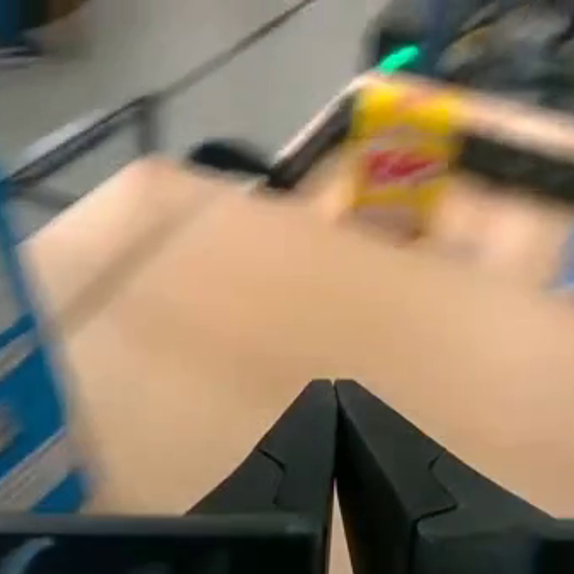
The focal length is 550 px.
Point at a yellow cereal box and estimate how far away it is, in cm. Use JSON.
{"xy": [404, 137], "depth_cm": 40.5}
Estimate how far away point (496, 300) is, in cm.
22.2
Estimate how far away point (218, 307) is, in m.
0.209
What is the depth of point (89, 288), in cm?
21.1
